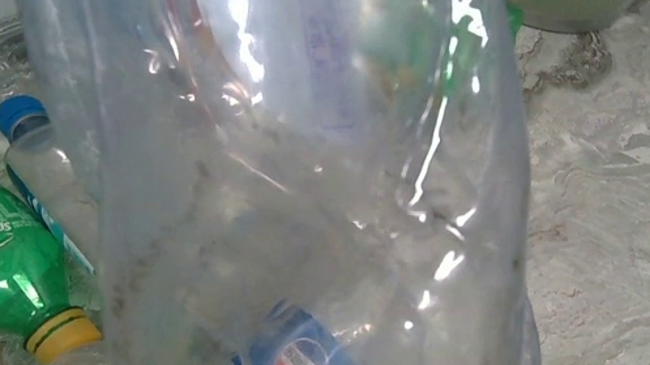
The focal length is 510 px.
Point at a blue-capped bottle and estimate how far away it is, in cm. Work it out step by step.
Position in the image: (39, 167)
Endpoints: (26, 198), (73, 173)
Size in pixels = sqrt((73 - 26)^2 + (198 - 173)^2) = 53 px
Physical size: about 2.8 cm
Distance from the camera = focal length * physical size / size in pixels = 510 * 2.8 / 53 = 26.9 cm
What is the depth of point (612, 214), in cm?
40.1
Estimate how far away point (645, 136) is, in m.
0.455
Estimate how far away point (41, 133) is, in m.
0.305
